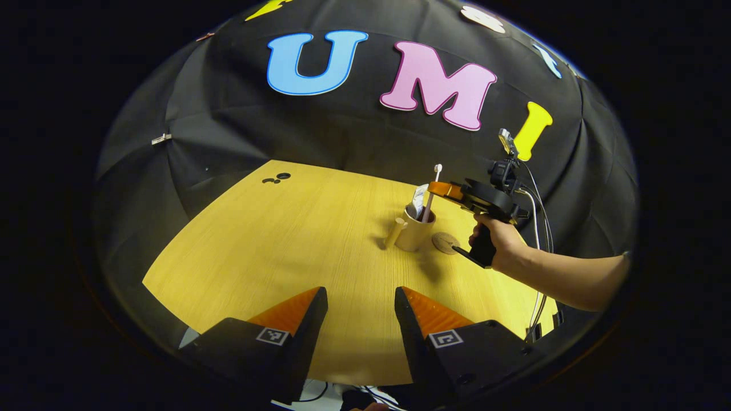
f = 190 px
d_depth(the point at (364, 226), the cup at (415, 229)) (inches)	3.3
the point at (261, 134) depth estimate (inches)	22.9
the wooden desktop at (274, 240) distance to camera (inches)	14.4
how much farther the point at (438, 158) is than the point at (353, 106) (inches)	3.9
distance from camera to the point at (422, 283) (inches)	13.3
